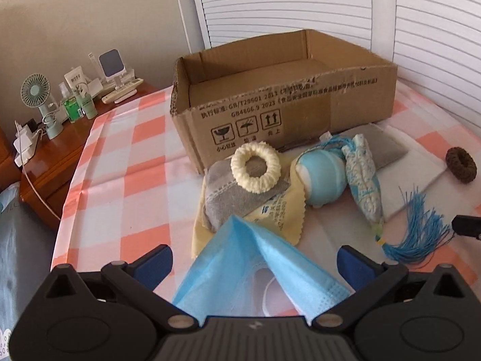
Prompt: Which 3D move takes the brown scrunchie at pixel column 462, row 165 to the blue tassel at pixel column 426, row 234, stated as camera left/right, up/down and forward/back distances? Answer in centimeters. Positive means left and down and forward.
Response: [6.7, 6.3, -1.7]

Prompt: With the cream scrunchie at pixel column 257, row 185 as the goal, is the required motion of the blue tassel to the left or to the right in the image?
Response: left

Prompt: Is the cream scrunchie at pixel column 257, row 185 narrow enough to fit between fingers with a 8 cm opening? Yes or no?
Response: yes

